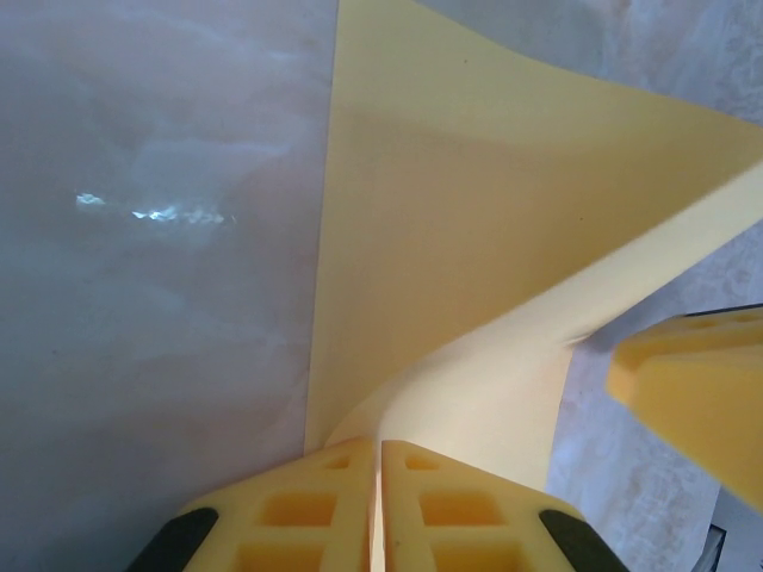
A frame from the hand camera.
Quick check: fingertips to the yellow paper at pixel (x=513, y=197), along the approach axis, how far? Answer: Estimated 3.2 centimeters.
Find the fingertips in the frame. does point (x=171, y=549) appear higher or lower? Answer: Point (x=171, y=549) is lower in the frame.
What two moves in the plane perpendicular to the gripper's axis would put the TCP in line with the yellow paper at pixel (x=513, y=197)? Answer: It's 2.9 centimeters right and 4.5 centimeters up in the gripper's frame.
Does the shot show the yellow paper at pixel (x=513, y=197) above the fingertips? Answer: Yes.
